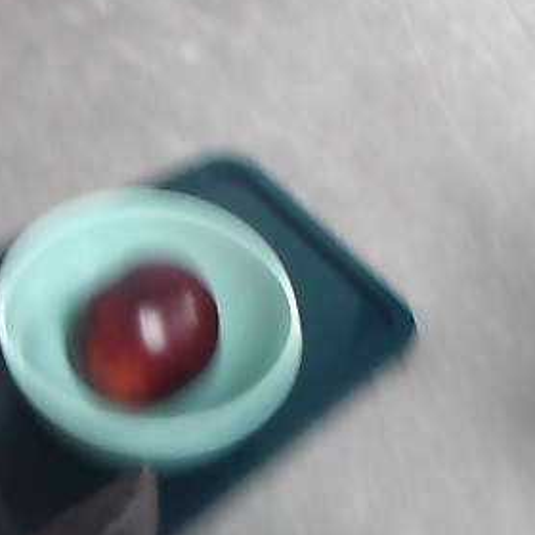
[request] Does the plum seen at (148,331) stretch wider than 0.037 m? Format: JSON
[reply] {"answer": true}
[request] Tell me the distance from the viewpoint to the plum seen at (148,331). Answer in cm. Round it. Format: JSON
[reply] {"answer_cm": 35}
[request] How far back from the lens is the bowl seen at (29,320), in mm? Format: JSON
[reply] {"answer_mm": 369}
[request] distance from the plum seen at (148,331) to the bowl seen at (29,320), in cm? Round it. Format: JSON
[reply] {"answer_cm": 6}
